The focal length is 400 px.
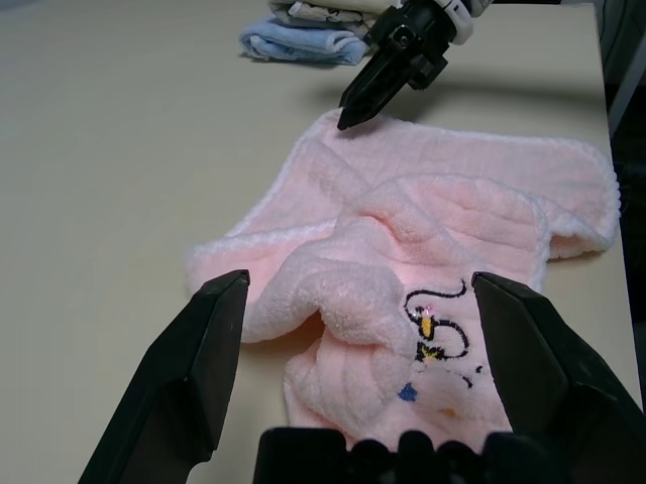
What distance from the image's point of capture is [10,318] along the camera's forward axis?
23.4cm

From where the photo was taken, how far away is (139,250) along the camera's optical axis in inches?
10.55

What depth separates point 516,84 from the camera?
0.41m

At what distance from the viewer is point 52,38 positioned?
685 millimetres

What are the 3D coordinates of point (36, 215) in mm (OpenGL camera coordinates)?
(-226, 26, -307)

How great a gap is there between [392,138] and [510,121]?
0.11 m

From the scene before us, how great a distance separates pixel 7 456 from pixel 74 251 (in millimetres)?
136

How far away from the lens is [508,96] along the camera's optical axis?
39.7cm

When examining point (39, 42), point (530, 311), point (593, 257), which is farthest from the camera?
point (39, 42)

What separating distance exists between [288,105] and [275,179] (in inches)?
5.59

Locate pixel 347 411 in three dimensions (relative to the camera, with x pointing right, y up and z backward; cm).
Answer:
(0.9, -6.5, -15.7)

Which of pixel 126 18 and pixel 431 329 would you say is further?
pixel 126 18

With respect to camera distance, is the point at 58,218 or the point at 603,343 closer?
the point at 603,343

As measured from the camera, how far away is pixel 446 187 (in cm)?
21.6

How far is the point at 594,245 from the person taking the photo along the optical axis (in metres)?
0.23

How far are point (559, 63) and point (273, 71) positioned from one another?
1.091 ft

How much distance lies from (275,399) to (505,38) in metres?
0.54

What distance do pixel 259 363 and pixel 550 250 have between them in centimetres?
17.7

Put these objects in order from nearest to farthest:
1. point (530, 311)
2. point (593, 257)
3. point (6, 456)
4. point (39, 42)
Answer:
point (530, 311) → point (6, 456) → point (593, 257) → point (39, 42)

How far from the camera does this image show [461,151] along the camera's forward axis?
32.5 cm

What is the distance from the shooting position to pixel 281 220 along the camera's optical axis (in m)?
0.27

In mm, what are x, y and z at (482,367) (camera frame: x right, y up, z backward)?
(67, -51, -169)
